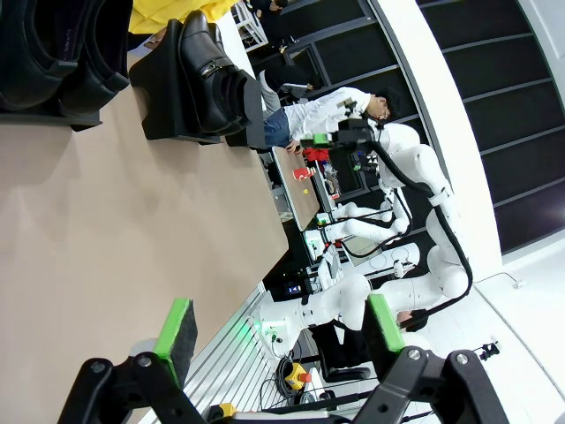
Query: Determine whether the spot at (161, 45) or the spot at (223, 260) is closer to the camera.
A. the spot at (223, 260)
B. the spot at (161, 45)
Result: B
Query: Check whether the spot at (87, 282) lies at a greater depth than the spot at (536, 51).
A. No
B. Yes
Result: A
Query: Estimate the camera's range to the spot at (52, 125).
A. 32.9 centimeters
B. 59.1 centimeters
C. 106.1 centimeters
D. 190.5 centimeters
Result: A
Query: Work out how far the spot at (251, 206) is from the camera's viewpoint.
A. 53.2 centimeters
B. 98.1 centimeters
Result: B
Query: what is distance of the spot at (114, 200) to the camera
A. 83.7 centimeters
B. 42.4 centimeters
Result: B
